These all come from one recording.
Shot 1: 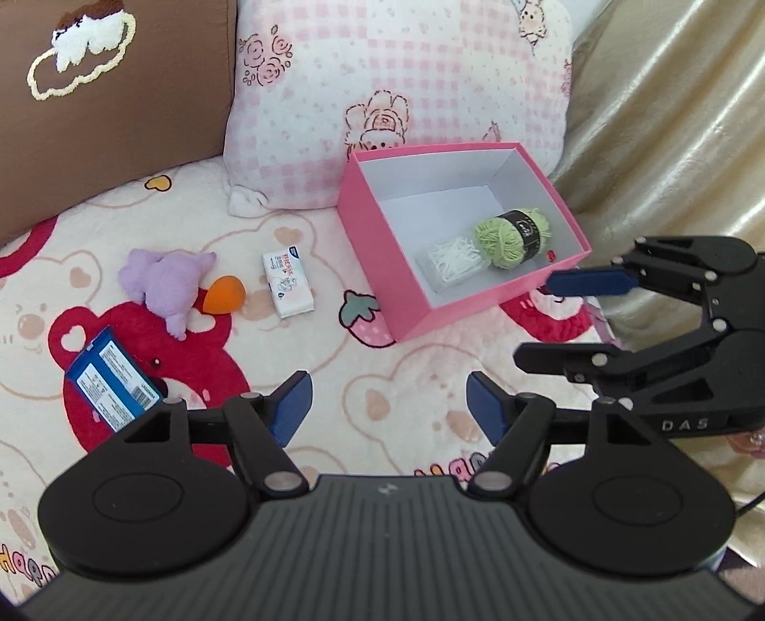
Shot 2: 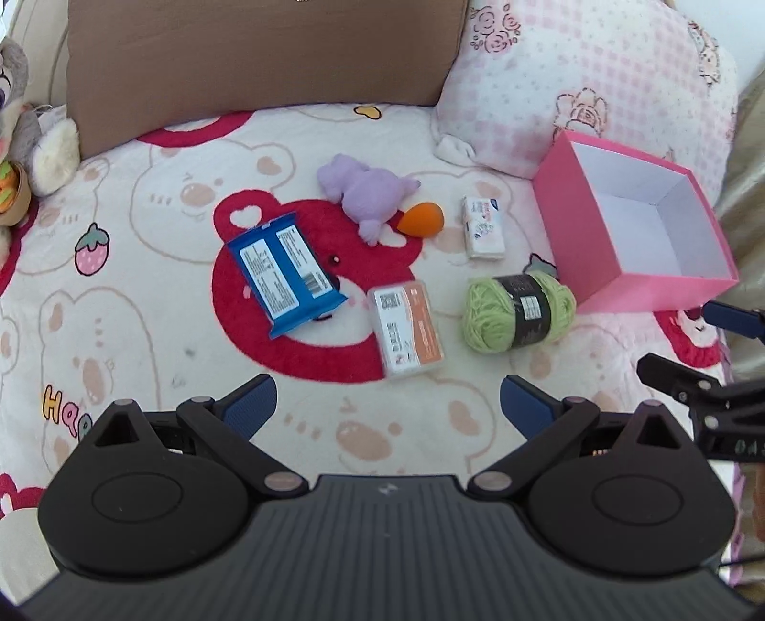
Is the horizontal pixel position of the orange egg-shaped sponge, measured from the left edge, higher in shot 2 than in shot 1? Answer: yes
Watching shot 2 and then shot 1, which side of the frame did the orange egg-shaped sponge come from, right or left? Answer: right
